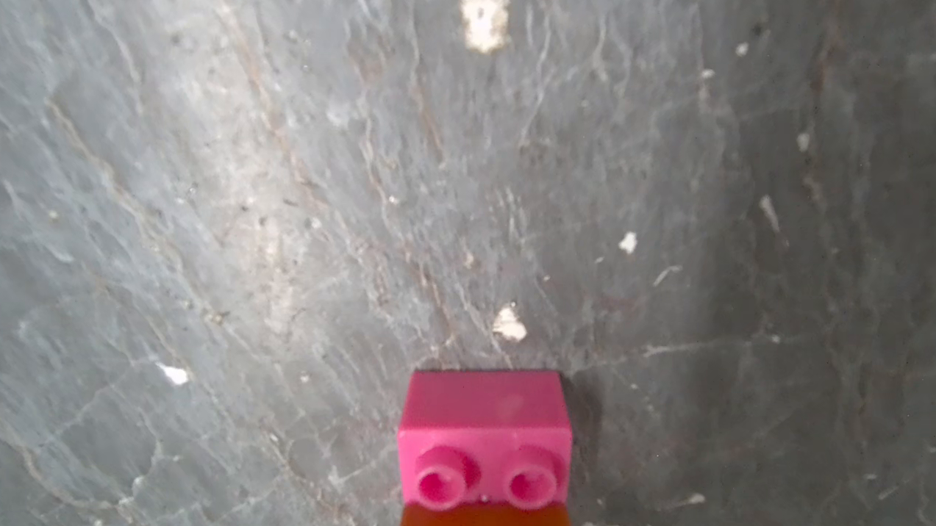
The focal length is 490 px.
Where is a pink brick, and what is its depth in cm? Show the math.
Position in the image: (487, 431)
Opposite edges: (398, 441), (571, 438)
Apparent size = √((571 − 398)² + (441 − 438)²) = 173 px
Real size ≈ 3.1 cm
Depth = focal length × real size / apparent size = 490 × 3.1 / 173 = 8.8 cm
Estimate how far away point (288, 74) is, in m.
0.082
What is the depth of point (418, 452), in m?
0.090
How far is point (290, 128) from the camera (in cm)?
8.5
